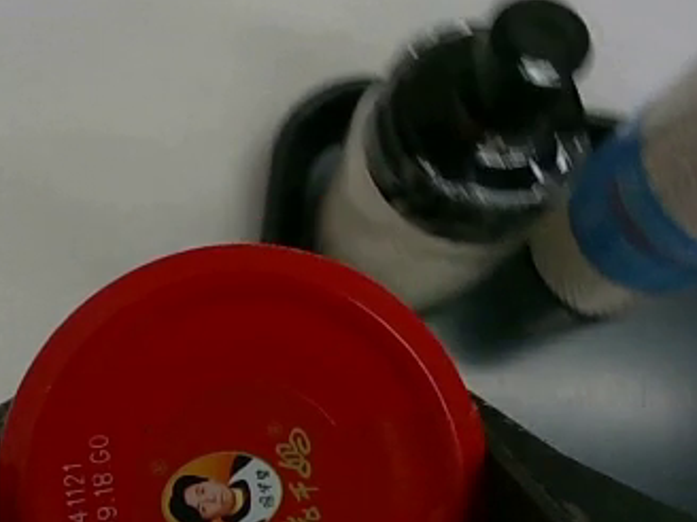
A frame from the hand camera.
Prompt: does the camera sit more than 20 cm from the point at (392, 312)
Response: No.

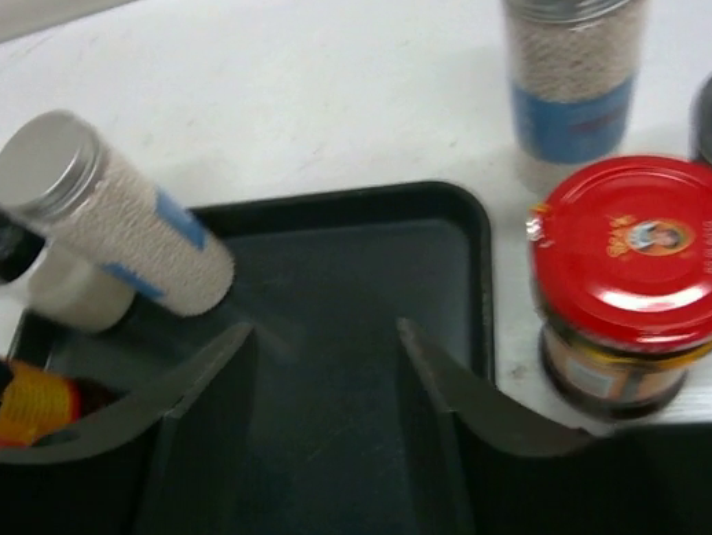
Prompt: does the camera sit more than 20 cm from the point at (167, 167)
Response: Yes.

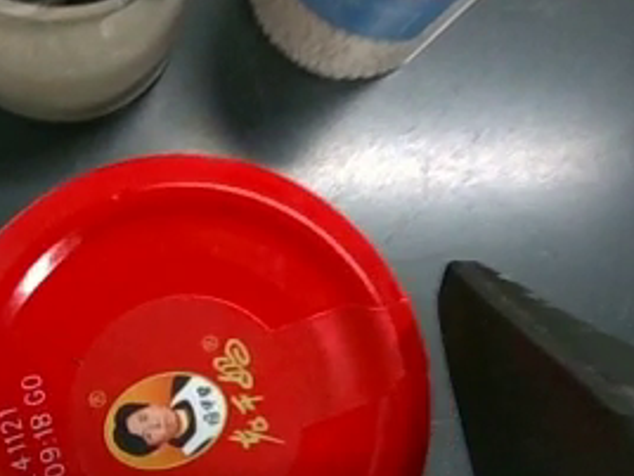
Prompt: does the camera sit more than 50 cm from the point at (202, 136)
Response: No.

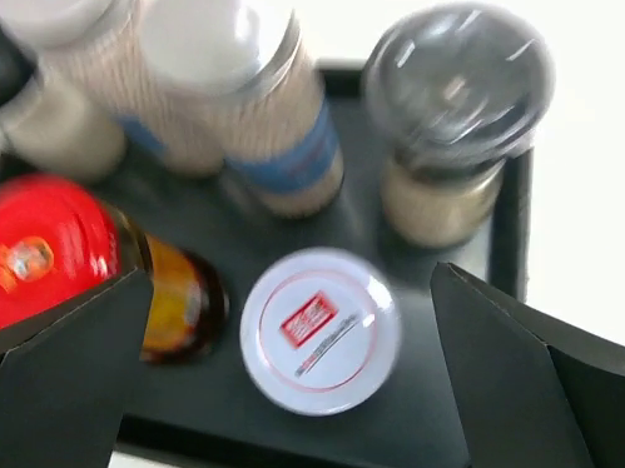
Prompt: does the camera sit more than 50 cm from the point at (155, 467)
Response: No.

